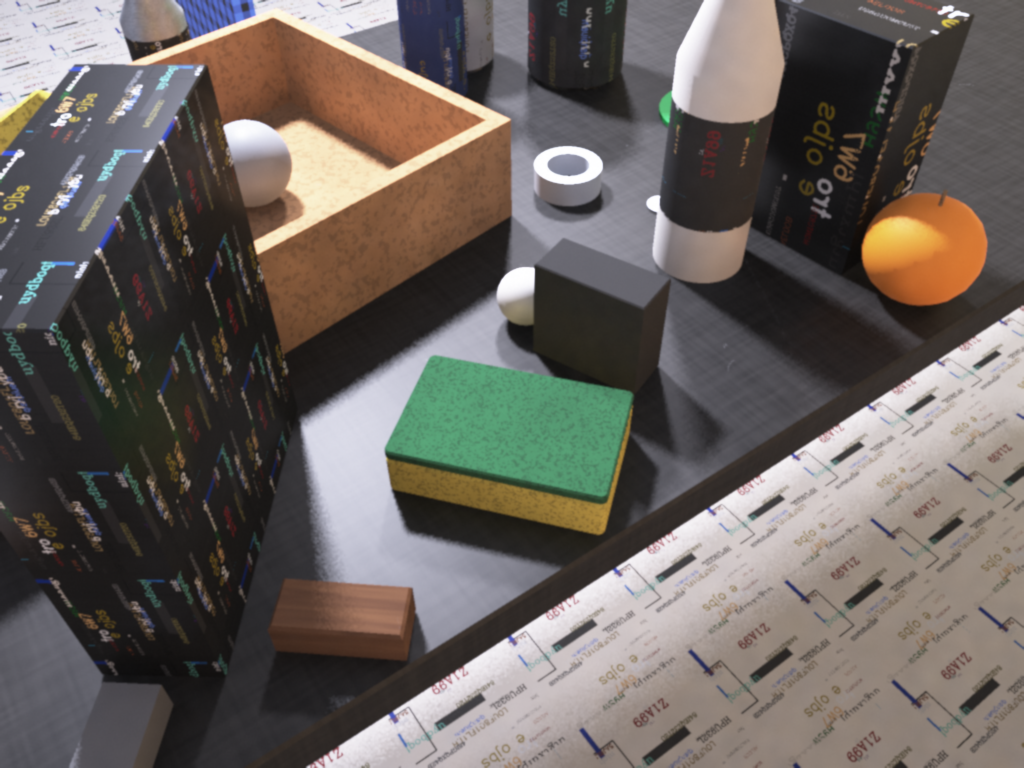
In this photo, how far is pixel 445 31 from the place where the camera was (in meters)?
0.71

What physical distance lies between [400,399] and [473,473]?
0.314ft

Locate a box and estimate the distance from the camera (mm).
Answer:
[852, 117], 528 mm

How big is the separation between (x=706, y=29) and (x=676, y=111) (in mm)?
50

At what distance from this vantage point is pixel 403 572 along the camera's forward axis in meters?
0.43

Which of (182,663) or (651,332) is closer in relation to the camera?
(182,663)

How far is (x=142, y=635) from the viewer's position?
1.217 ft

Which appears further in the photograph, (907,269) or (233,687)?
(907,269)

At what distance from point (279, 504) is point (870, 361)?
1.144ft

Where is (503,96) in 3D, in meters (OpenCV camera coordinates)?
(-0.007, -0.246, 0.767)

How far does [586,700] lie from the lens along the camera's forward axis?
1210 millimetres

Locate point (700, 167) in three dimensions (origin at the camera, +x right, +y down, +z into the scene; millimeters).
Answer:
(111, -128, 529)

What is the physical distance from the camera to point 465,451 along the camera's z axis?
44.6cm

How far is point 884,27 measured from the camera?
49.8cm

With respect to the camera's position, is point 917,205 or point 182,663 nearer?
point 182,663

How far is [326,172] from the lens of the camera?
26.76 inches

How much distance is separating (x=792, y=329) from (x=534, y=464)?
0.21 metres

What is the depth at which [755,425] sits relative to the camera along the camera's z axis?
498 mm
